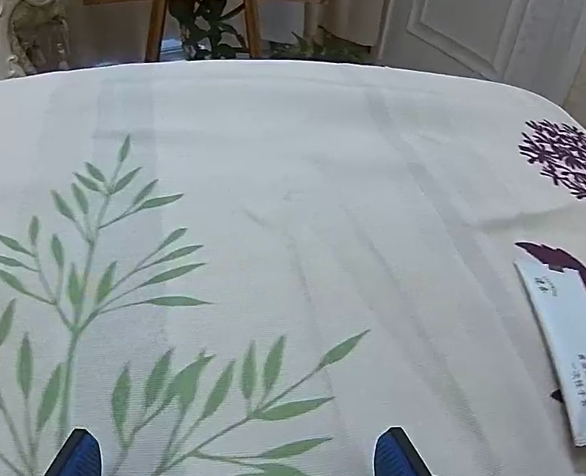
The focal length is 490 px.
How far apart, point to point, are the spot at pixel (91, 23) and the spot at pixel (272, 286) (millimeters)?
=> 1581 millimeters
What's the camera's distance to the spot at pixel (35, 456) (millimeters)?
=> 110 millimeters
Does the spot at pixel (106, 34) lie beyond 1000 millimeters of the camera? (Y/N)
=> Y
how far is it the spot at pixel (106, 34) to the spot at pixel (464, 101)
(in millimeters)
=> 1492 millimeters
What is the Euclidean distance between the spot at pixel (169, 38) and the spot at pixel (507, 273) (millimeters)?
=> 1176 millimeters
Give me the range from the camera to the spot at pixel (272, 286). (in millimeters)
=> 168 millimeters
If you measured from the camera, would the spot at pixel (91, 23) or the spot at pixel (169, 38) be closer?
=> the spot at pixel (169, 38)
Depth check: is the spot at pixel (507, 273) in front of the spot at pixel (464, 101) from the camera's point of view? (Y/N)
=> Y
